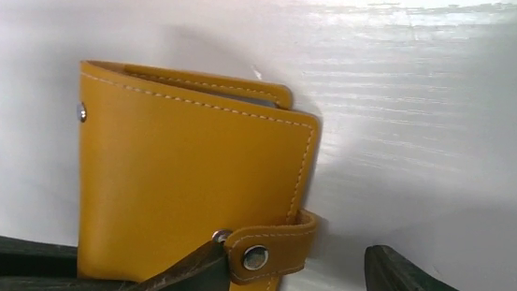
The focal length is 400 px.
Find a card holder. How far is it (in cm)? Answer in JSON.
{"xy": [199, 141], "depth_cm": 13.5}
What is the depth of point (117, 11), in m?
0.164
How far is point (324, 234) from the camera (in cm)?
15.8
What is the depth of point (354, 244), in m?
0.154
